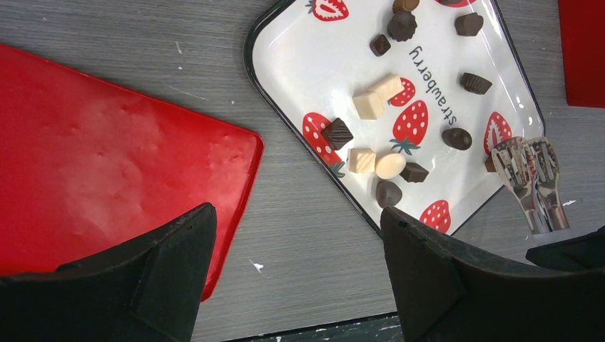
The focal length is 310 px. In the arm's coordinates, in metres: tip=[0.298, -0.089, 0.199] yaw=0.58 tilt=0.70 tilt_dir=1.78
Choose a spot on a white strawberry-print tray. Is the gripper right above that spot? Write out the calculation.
White strawberry-print tray: pixel (314, 65)
Where the gripper would land: (248, 152)
Error right in the image: about 0.069 m
Error up in the image: about 0.087 m
Image right, in the arm's axes = (cos(yaw), sin(yaw)) = (cos(0.58), sin(0.58)) = (0.836, 0.548)
Image up, in the arm's axes = (-sin(yaw), cos(yaw)) = (-0.548, 0.836)
Move = error right * image right + error up * image up = 0.069 * (0.836, 0.548) + 0.087 * (-0.548, 0.836) = (0.010, 0.111) m
Goal = tip + move = (0.298, -0.089) + (0.010, 0.111) = (0.308, 0.022) m
Length of the move = sqrt(0.010^2 + 0.111^2) = 0.111 m
Lined up (within 0.02 m)? 0.111 >= 0.02, so no
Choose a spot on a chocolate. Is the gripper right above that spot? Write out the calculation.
Chocolate: pixel (337, 135)
Where the gripper would land: (248, 152)
Error right in the image: about 0.092 m
Error up in the image: about 0.016 m
Image right, in the arm's axes = (cos(yaw), sin(yaw)) = (cos(0.58), sin(0.58)) = (0.836, 0.548)
Image up, in the arm's axes = (-sin(yaw), cos(yaw)) = (-0.548, 0.836)
Move = error right * image right + error up * image up = 0.092 * (0.836, 0.548) + 0.016 * (-0.548, 0.836) = (0.068, 0.064) m
Goal = tip + move = (0.298, -0.089) + (0.068, 0.064) = (0.366, -0.025) m
Length of the move = sqrt(0.068^2 + 0.064^2) = 0.093 m
Lined up (within 0.02 m)? 0.093 >= 0.02, so no
